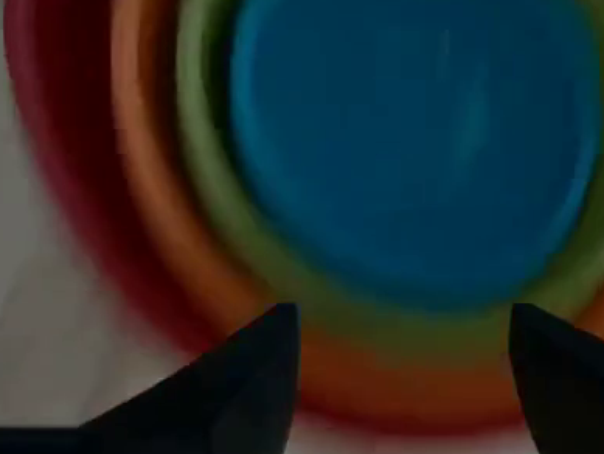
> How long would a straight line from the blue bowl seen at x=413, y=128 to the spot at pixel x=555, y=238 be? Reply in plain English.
Close to 0.070 meters.
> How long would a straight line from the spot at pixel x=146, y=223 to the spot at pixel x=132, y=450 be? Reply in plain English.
Close to 0.122 meters.
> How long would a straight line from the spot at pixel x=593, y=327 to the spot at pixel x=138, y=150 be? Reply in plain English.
Close to 0.169 meters.
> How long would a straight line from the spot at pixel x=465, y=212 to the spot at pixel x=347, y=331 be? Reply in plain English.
Close to 0.067 meters.
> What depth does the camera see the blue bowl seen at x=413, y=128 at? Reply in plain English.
Looks like 0.193 meters.
